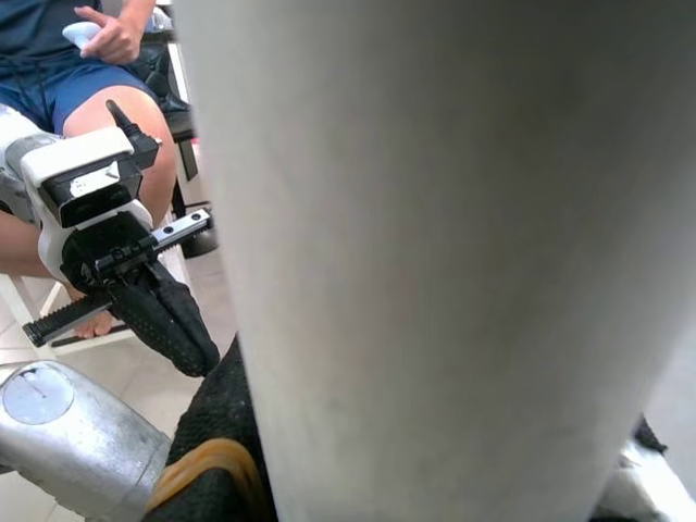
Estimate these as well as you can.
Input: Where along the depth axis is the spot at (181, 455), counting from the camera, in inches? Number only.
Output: 2.5
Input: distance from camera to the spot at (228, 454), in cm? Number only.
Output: 6.4
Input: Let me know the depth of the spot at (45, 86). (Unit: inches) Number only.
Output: 35.7
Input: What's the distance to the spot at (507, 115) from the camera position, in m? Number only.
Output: 0.042
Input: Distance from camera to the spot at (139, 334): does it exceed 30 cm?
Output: No
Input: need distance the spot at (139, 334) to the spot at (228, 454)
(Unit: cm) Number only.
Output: 19.1
